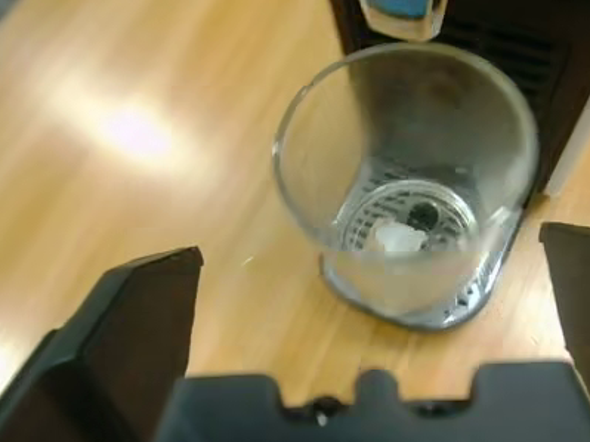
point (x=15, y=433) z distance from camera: 6.7 centimeters
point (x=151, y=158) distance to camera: 29.2 centimeters
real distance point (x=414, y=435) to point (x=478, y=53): 12.3 centimeters
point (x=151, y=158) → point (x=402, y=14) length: 22.6 centimeters
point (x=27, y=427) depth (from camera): 6.9 centimeters
